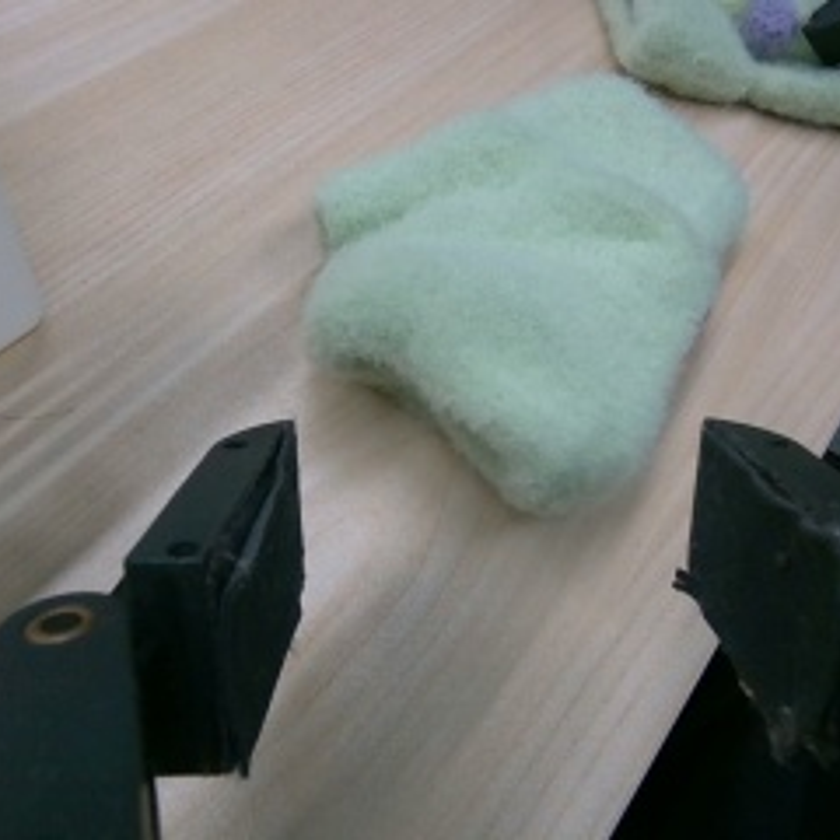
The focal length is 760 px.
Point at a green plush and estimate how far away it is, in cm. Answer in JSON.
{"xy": [530, 236], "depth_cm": 15.2}
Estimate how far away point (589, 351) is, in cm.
13.5
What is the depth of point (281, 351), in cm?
15.2
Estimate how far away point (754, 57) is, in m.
0.211
